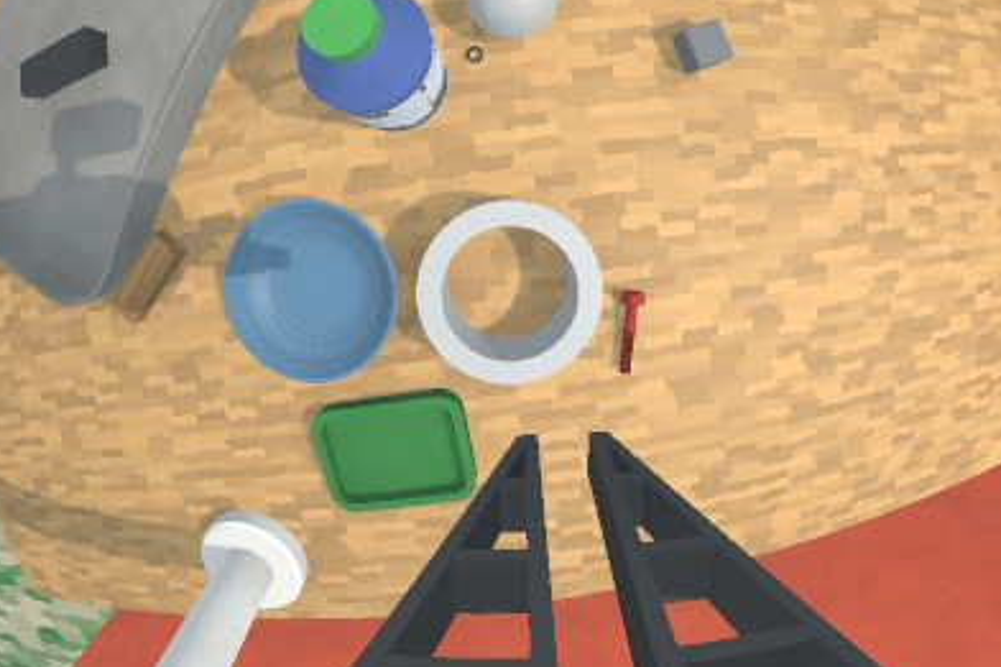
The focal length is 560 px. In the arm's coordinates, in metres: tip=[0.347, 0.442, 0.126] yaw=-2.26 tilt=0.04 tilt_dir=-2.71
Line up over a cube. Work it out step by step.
Cube: at (703, 47)
Spot straight below the gripper: (519, 289)
Error right in the picture ≈ 0.114 m
Error up in the picture ≈ 0.151 m
Picture right, in the arm's axes = (cos(yaw), sin(yaw)) = (cos(-2.26), sin(-2.26)) = (-0.636, -0.772)
Picture up, in the arm's axes = (-sin(yaw), cos(yaw)) = (0.772, -0.636)
Move = error right × picture right + error up × picture up = 0.114 × (-0.636, -0.772) + 0.151 × (0.772, -0.636) = (0.044, -0.184) m
Goal = tip + move = (0.347, 0.442) + (0.044, -0.184) = (0.391, 0.258) m
Distance to move = √(0.044² + (-0.184)²) = 0.189 m
Already lined up (within 0.02 m)? 0.189 ≥ 0.02, so no
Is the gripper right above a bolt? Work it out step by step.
Bolt: at (629, 325)
Spot straight below the gripper: (519, 289)
Error right in the picture ≈ 0.069 m
Error up in the picture ≈ -0.024 m
Picture right, in the arm's axes = (cos(yaw), sin(yaw)) = (cos(-2.26), sin(-2.26)) = (-0.636, -0.772)
Picture up, in the arm's axes = (-sin(yaw), cos(yaw)) = (0.772, -0.636)
Move = error right × picture right + error up × picture up = 0.069 × (-0.636, -0.772) + (-0.024) × (0.772, -0.636) = (-0.062, -0.038) m
Goal = tip + move = (0.347, 0.442) + (-0.062, -0.038) = (0.285, 0.404) m
Distance to move = √((-0.062)² + (-0.038)²) = 0.073 m
Lined up (within 0.02 m)? 0.073 ≥ 0.02, so no
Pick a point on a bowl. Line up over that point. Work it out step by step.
Bowl: at (310, 290)
Spot straight below the gripper: (519, 289)
Error right in the picture ≈ -0.135 m
Error up in the picture ≈ 0.005 m
Picture right, in the arm's axes = (cos(yaw), sin(yaw)) = (cos(-2.26), sin(-2.26)) = (-0.636, -0.772)
Picture up, in the arm's axes = (-sin(yaw), cos(yaw)) = (0.772, -0.636)
Move = error right × picture right + error up × picture up = -0.135 × (-0.636, -0.772) + 0.005 × (0.772, -0.636) = (0.090, 0.101) m
Goal = tip + move = (0.347, 0.442) + (0.090, 0.101) = (0.437, 0.543) m
Distance to move = √(0.090² + 0.101²) = 0.135 m
Already lined up (within 0.02 m)? 0.135 ≥ 0.02, so no
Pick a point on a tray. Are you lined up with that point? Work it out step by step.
Tray: at (397, 451)
Spot straight below the gripper: (519, 289)
Error right in the picture ≈ -0.088 m
Error up in the picture ≈ -0.110 m
Picture right, in the arm's axes = (cos(yaw), sin(yaw)) = (cos(-2.26), sin(-2.26)) = (-0.636, -0.772)
Picture up, in the arm's axes = (-sin(yaw), cos(yaw)) = (0.772, -0.636)
Move = error right × picture right + error up × picture up = -0.088 × (-0.636, -0.772) + (-0.110) × (0.772, -0.636) = (-0.029, 0.138) m
Goal = tip + move = (0.347, 0.442) + (-0.029, 0.138) = (0.318, 0.580) m
Distance to move = √((-0.029)² + 0.138²) = 0.141 m
Lined up (within 0.02 m)? 0.141 ≥ 0.02, so no
